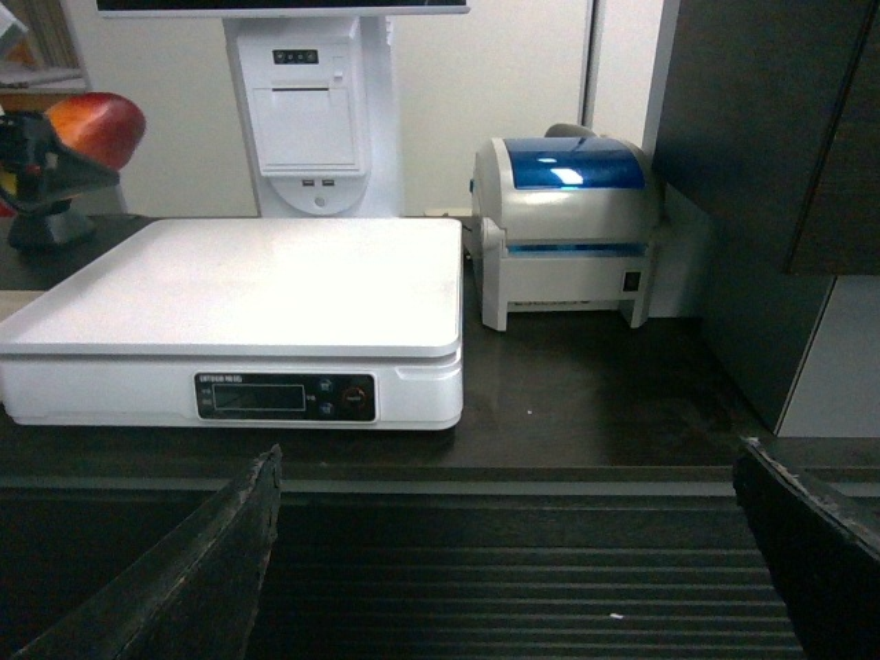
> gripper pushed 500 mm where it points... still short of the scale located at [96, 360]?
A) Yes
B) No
B
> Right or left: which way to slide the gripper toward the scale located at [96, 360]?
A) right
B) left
B
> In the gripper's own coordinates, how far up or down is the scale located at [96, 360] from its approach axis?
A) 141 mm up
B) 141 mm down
B
